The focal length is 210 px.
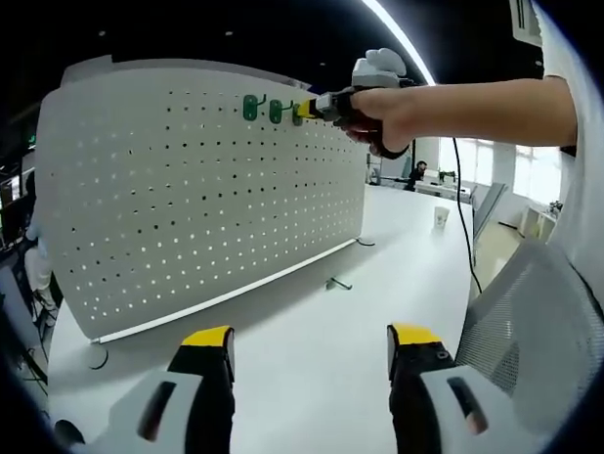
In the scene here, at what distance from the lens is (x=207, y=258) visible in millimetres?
297

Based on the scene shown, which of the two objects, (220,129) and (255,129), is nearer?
(220,129)

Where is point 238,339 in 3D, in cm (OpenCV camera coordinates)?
(-9.0, 15.7, 25.2)

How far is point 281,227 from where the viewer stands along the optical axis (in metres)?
0.392

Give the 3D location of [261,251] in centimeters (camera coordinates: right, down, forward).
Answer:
(-7.4, 4.5, 37.1)

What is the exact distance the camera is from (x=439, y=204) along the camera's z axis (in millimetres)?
1263

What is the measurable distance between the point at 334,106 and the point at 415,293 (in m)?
0.363

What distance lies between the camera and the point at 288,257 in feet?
1.393

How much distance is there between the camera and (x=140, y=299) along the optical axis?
222 millimetres

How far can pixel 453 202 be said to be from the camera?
1.479 m

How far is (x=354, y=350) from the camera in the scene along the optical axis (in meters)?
0.234

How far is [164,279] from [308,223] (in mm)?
301

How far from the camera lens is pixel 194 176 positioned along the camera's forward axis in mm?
254

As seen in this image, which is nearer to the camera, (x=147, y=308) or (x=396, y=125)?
(x=396, y=125)

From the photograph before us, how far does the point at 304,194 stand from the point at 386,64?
28.6 centimetres

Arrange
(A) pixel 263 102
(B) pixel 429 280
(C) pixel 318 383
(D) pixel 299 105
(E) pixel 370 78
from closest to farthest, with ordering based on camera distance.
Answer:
(C) pixel 318 383, (E) pixel 370 78, (A) pixel 263 102, (D) pixel 299 105, (B) pixel 429 280

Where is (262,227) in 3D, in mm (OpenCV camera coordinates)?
(-70, 1, 359)

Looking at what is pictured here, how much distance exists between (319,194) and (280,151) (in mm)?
138

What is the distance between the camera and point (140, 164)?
0.194 meters

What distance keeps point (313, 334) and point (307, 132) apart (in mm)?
354

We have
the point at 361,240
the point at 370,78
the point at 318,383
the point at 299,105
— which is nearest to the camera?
the point at 318,383

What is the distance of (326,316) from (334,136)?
371 millimetres

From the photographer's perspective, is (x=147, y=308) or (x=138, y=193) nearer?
(x=138, y=193)
